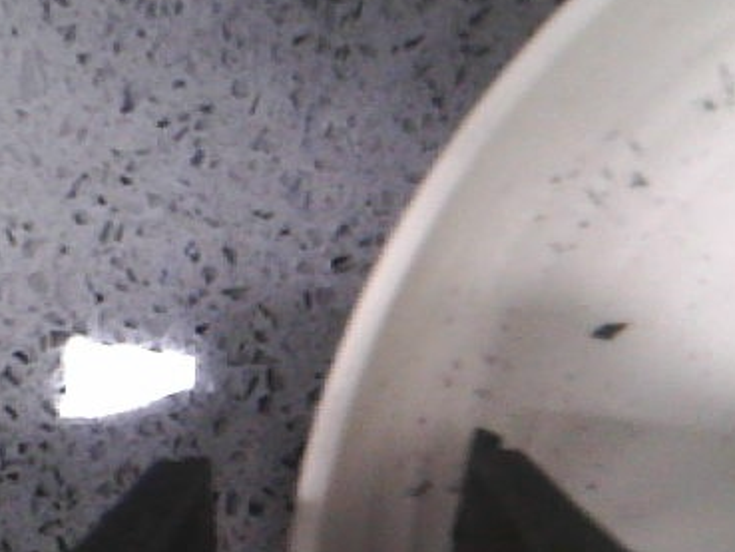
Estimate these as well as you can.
Input: For this image, determine the depth of the spot at (196, 497). Give it in cm. Roughly is fine. Answer in JSON.
Output: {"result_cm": 10}
Input: I want to know how far the spot at (554, 489) is from the camera. Give it in cm. Roughly is fine. Answer in JSON.
Output: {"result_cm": 11}
Input: What's the distance to the spot at (116, 134) from the camera position? Give it in cm. Roughly is fine. Answer in JSON.
Output: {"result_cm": 13}
Input: What distance is the spot at (124, 192) from the camera at? Give it in cm. Roughly is fine. Answer in JSON.
Output: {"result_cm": 13}
Input: how far away is the spot at (124, 192) from the spot at (554, 489)
Give it in cm. Roughly is fine. Answer in JSON.
Output: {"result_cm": 7}
Input: What's the distance from my viewpoint to the spot at (522, 385)? Give it in cm. Roughly is fine. Answer in JSON.
Output: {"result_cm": 13}
Input: Compute the depth of the spot at (70, 200) in camera coordinates. Give it in cm. Roughly is fine. Answer in JSON.
Output: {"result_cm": 13}
Input: Distance of the spot at (255, 70) from the lens? Give it in cm. Roughly is fine. Answer in JSON.
Output: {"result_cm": 13}
